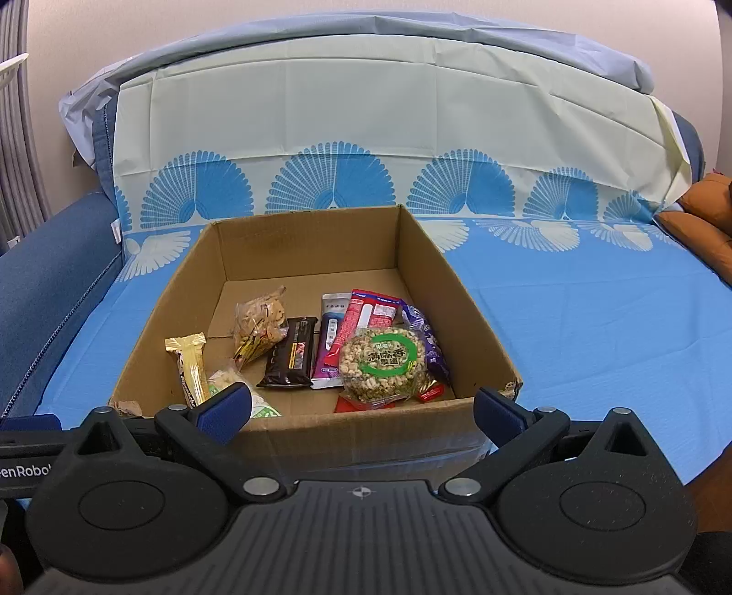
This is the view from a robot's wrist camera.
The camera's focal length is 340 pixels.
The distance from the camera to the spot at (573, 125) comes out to 26.0 in.
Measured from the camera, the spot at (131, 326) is 17.6 in away.
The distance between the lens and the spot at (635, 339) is 15.7 in.
